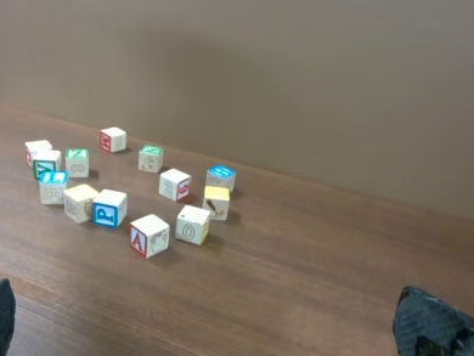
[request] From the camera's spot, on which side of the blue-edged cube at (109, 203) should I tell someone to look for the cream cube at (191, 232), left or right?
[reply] Right.
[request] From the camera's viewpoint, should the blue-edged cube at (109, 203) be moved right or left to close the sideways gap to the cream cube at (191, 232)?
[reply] Right.
